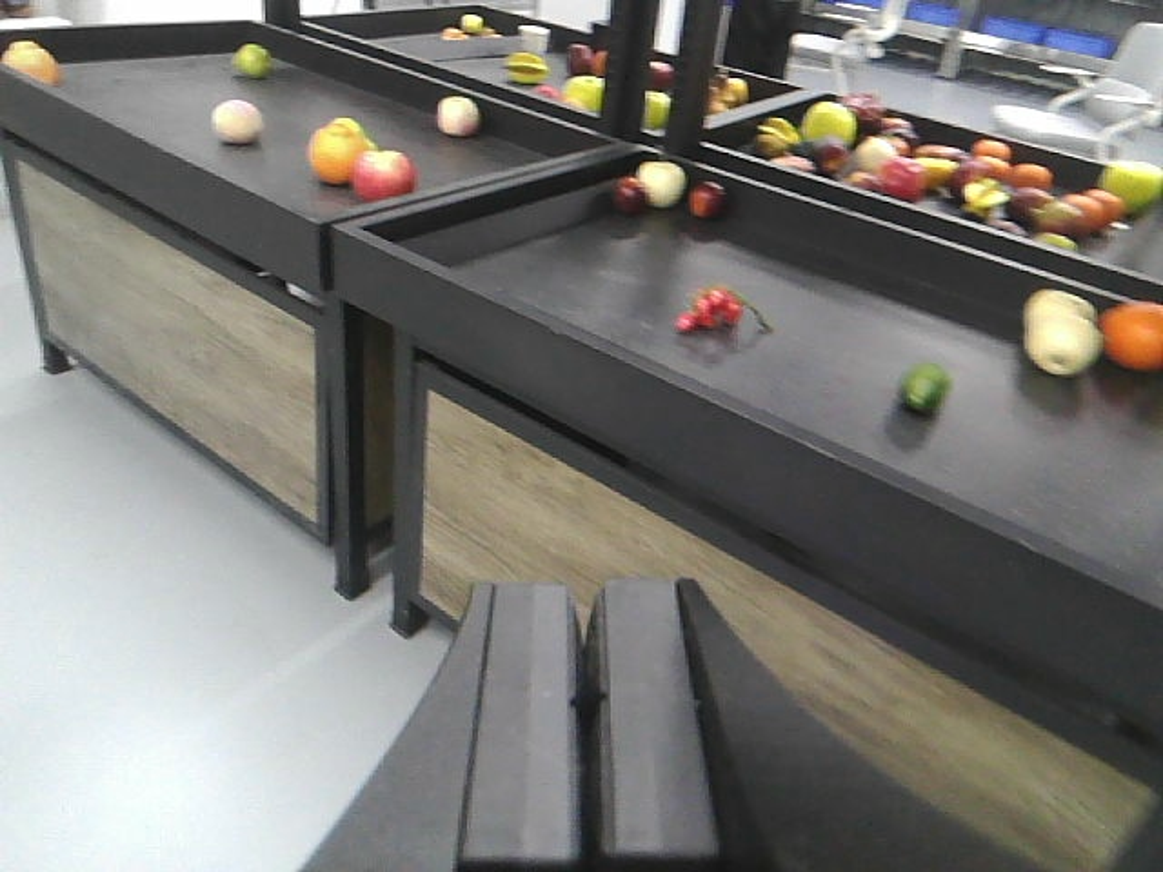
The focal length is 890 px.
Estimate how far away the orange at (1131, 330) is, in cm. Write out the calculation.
Physical size ≈ 8.9 cm
Edges: (1131, 302), (1131, 367)
Apparent size = 367 - 302 = 65 px
Distance = focal length * physical size / apparent size = 890 * 8.9 / 65 = 121.9 cm
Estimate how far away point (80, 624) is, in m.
1.49
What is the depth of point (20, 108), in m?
1.59
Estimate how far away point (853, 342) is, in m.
1.19
